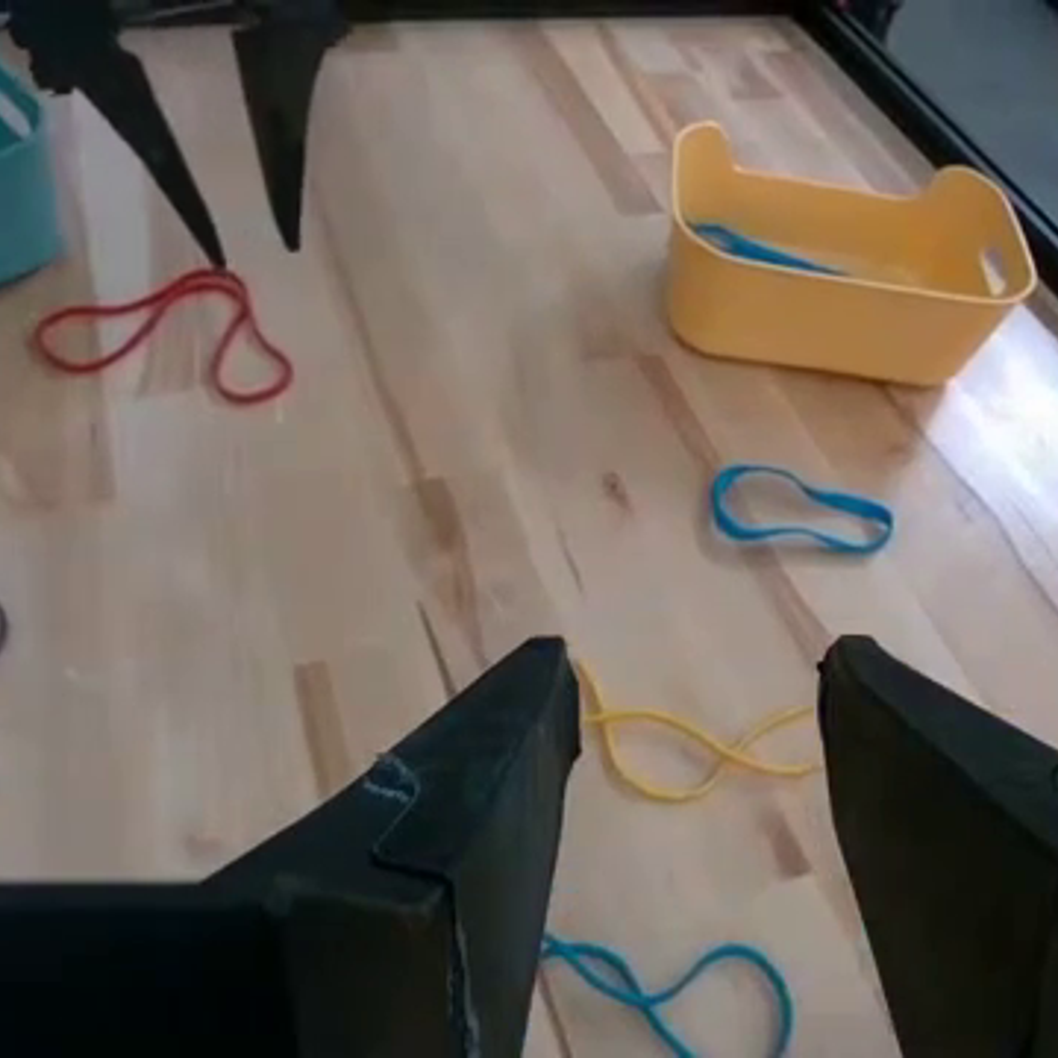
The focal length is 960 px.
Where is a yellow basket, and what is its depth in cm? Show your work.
Pixel: (891, 321)
Endpoints: (671, 234), (1031, 285)
Span in pixels = sqrt((1031 - 671)^2 + (285 - 234)^2) = 364 px
Real span ≈ 15.6 cm
Depth = focal length * real span / span in pixels = 960 * 15.6 / 364 = 41.1 cm
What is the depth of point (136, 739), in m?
0.277
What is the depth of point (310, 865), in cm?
5.9
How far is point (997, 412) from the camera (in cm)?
43.1
